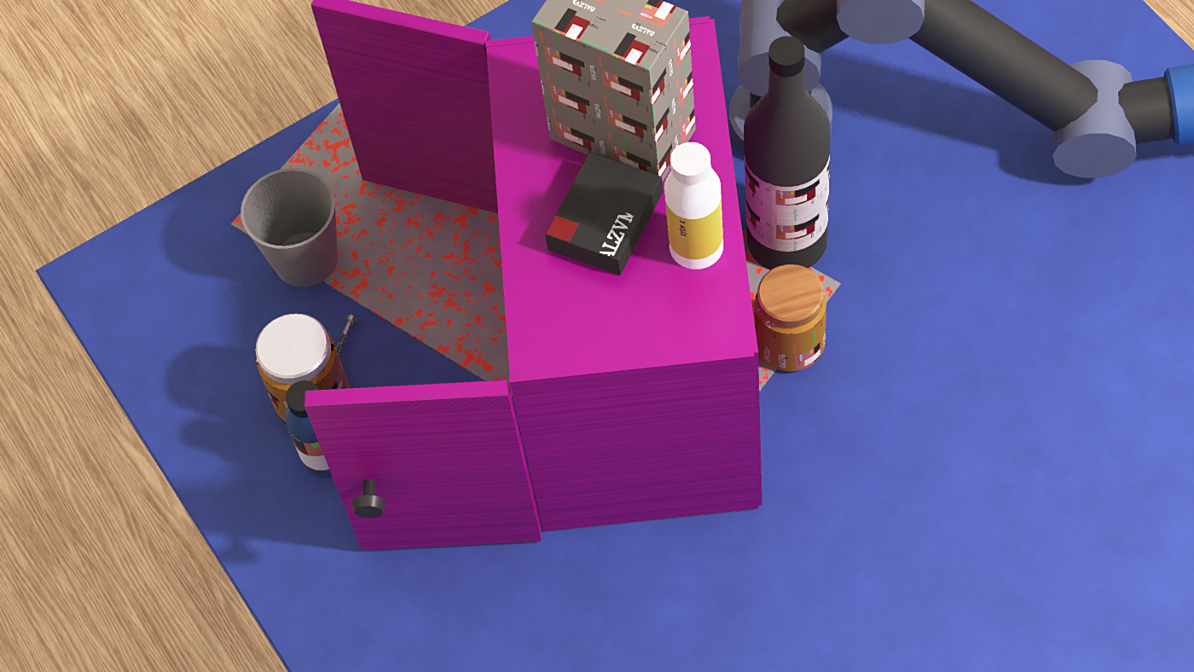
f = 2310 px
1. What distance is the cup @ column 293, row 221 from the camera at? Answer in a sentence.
The camera's distance to the cup @ column 293, row 221 comes out to 2.21 metres.
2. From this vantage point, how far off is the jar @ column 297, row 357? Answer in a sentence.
The picture puts the jar @ column 297, row 357 at a depth of 2.04 metres.
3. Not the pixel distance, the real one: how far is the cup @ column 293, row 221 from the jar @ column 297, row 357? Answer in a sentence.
The distance from the cup @ column 293, row 221 to the jar @ column 297, row 357 is 0.21 metres.
